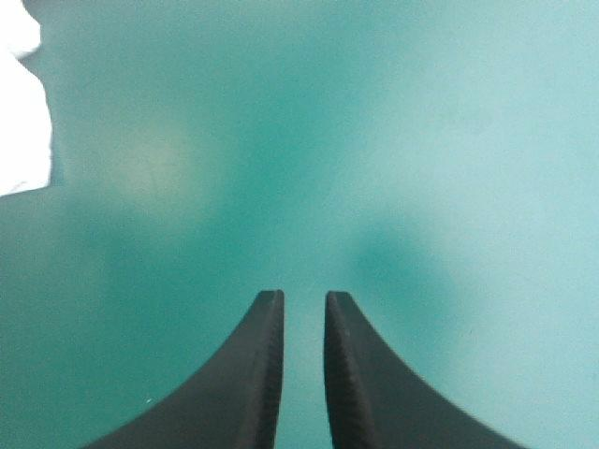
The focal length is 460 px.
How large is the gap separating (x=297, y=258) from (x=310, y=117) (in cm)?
7.3

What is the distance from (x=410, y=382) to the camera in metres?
0.078

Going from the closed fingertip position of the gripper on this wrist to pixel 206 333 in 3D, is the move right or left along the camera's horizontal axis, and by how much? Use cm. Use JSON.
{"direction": "left", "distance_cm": 5.0}

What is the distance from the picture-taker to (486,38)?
221mm

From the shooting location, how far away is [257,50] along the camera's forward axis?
23.8 cm

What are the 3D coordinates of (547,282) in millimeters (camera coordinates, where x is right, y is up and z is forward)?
(114, -37, 214)

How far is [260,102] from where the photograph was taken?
24.1cm

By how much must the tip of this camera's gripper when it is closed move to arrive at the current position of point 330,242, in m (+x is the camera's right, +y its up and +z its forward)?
(0.015, 0.012, 0.113)

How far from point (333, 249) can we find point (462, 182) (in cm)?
7.0

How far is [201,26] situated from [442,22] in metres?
0.121

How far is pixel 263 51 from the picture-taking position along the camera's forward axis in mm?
238

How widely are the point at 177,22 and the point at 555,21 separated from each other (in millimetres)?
185

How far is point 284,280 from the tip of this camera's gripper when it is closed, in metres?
0.118

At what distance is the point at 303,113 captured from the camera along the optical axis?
23.7cm

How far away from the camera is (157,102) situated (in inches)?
9.79

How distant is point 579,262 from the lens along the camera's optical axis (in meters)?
0.211

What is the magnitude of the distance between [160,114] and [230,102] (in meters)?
0.039

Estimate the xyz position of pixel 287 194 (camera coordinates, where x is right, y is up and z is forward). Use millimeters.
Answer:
(-5, 5, 240)

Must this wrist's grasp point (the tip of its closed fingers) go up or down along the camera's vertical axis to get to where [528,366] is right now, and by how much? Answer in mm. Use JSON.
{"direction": "down", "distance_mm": 43}

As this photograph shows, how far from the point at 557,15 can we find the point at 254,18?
14.4cm

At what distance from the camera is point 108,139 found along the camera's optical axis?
256 millimetres

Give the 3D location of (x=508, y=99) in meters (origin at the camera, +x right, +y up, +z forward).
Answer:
(0.099, 0.048, 0.218)
